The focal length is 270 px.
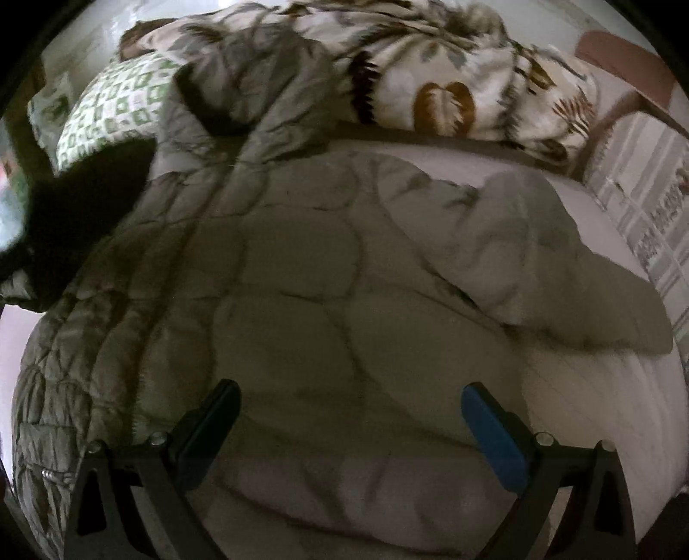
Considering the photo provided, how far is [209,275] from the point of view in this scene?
0.648ft

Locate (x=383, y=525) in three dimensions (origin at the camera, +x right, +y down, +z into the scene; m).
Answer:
(0.018, 0.115, 0.100)

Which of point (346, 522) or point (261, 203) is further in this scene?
point (261, 203)

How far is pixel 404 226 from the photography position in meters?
0.21

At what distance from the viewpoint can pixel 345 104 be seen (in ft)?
1.18

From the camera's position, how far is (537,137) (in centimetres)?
31.9

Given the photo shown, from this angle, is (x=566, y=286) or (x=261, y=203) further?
(x=261, y=203)

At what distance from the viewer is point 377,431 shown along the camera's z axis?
0.426ft

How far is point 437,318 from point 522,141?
16.86 inches

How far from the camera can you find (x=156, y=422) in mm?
124

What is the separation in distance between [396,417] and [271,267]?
142mm

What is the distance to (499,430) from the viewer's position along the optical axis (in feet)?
0.24

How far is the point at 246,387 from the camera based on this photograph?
0.472ft

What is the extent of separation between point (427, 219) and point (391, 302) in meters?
0.08

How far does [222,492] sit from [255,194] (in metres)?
0.27

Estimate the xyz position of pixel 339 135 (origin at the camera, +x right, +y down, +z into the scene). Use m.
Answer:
(-0.017, -0.293, 0.398)

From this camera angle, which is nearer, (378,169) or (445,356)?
(445,356)
